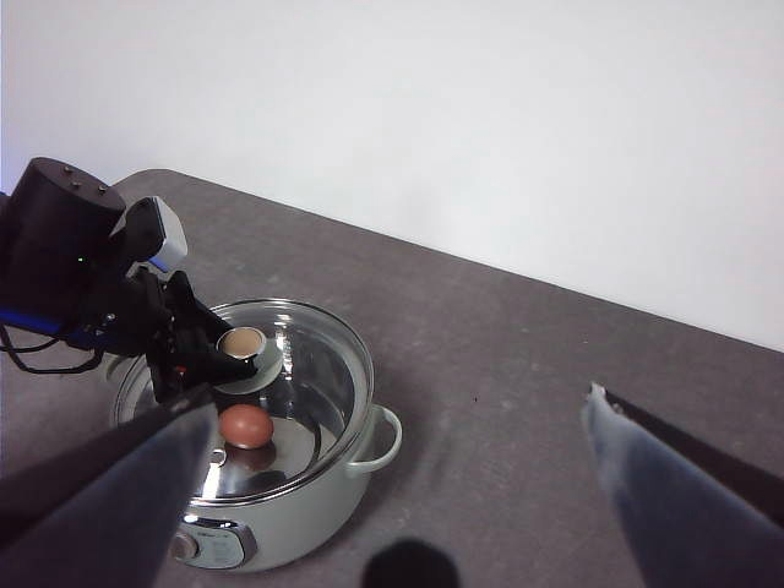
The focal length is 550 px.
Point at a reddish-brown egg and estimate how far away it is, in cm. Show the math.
Position in the image: (246, 425)
Endpoints: (246, 404), (246, 448)
Span in the image = 448 - 404 = 44 px
True span ≈ 4.3 cm
Depth = focal length * true span / span in the image = 550 * 4.3 / 44 = 53.8 cm
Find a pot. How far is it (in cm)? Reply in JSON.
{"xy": [306, 515], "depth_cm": 48.2}
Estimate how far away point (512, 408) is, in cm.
70.7
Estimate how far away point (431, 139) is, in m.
0.85
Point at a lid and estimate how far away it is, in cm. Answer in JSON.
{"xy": [312, 361], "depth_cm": 60.6}
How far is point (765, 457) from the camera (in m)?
0.67
